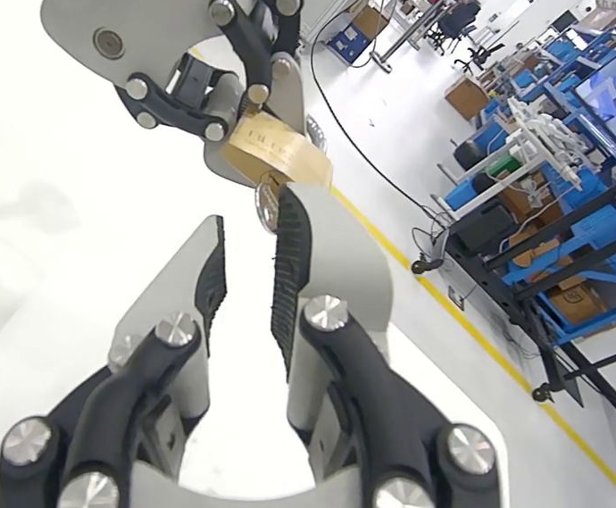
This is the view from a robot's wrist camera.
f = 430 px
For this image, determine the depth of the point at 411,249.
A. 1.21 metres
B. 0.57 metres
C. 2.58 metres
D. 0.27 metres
C. 2.58 metres
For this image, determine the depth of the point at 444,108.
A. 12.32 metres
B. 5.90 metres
B. 5.90 metres
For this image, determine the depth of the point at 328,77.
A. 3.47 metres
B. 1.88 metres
A. 3.47 metres
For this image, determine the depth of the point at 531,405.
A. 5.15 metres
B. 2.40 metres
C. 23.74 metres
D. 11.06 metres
B. 2.40 metres
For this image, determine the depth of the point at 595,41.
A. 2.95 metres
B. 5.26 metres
B. 5.26 metres
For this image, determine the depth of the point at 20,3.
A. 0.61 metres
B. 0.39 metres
B. 0.39 metres
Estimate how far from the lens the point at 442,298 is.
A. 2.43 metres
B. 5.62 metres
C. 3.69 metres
A. 2.43 metres
